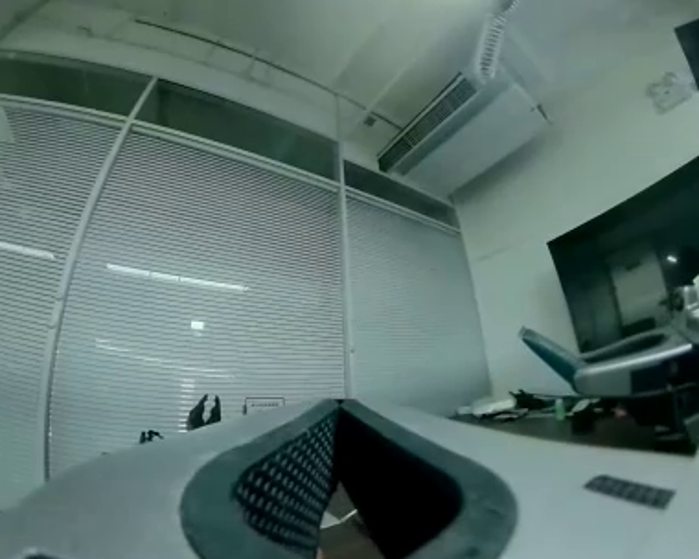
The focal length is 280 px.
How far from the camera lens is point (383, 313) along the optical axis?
5.432 feet

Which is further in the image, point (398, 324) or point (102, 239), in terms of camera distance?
point (398, 324)

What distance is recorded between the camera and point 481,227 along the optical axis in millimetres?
2340

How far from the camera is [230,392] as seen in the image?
1.06 meters

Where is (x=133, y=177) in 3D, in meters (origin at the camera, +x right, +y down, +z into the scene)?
(-1.021, -0.473, 1.050)

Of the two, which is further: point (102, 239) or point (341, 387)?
point (341, 387)

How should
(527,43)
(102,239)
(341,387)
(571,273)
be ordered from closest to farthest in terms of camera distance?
1. (102,239)
2. (341,387)
3. (571,273)
4. (527,43)

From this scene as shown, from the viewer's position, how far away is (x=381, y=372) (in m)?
1.51

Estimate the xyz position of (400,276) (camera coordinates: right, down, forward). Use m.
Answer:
(0.337, -0.017, 1.835)

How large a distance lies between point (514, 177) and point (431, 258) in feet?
3.50

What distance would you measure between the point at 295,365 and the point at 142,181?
3.752 feet

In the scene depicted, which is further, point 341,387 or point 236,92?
point 236,92

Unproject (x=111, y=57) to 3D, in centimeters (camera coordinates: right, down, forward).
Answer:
(-148.2, -136.8, 107.7)

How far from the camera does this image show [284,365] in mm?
1230

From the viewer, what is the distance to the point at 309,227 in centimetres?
155.0

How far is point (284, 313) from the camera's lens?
1.31 m

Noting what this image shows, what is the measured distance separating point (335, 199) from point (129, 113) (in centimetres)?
133.5

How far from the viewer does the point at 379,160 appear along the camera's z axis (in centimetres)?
215.4

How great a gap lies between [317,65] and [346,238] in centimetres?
157.8

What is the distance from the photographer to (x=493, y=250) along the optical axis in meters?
2.21

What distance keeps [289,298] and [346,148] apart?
1286 mm

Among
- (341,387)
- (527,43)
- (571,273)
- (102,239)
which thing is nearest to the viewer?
(102,239)

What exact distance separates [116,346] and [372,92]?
262.5 centimetres
